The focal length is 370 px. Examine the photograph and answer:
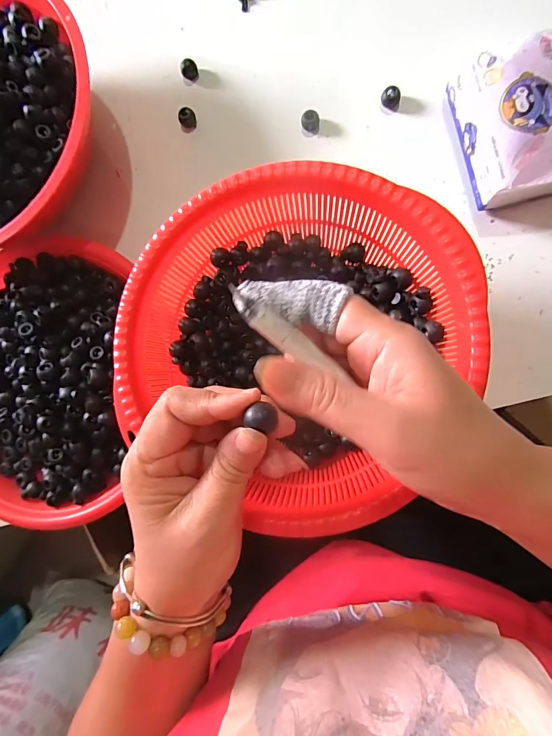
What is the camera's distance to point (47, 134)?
29.0 centimetres

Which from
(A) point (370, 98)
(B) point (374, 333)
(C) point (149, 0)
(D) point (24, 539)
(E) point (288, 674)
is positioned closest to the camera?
(B) point (374, 333)

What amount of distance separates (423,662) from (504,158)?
317mm

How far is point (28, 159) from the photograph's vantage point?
0.289 meters

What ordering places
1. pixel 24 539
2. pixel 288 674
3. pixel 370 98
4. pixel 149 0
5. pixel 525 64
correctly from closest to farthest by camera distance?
pixel 288 674
pixel 525 64
pixel 370 98
pixel 149 0
pixel 24 539

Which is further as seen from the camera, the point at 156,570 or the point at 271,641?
the point at 271,641

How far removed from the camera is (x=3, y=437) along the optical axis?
0.350m

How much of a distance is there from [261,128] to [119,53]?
15.9 cm

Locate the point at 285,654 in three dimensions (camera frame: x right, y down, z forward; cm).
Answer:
(0.6, 16.4, 21.3)

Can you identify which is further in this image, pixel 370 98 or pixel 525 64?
pixel 370 98

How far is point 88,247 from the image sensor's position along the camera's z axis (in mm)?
332

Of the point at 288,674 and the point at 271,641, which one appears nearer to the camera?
the point at 288,674

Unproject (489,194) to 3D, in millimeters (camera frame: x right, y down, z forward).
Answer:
(158, -129, 276)

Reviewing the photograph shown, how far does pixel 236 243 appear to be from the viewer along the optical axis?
0.962 feet

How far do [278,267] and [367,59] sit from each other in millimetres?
206

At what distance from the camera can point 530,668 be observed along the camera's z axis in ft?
0.556

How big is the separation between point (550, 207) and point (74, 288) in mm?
402

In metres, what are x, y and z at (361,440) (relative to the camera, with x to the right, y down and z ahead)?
(0.033, 0.028, 0.144)

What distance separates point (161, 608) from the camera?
179mm

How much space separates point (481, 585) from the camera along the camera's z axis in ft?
1.032

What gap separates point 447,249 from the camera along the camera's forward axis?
225 millimetres

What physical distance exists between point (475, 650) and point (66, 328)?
351 mm

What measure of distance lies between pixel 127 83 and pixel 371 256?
28.7 cm
